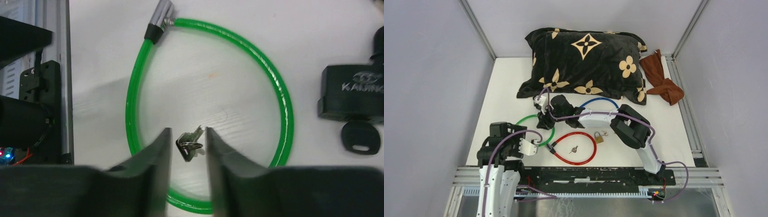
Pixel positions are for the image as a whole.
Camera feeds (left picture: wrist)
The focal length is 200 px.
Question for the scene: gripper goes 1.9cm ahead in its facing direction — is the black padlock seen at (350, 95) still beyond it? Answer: Yes.
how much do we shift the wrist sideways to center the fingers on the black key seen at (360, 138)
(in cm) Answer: Best guess: 14.4cm right.
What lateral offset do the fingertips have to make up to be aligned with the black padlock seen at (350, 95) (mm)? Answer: Around 137mm right.
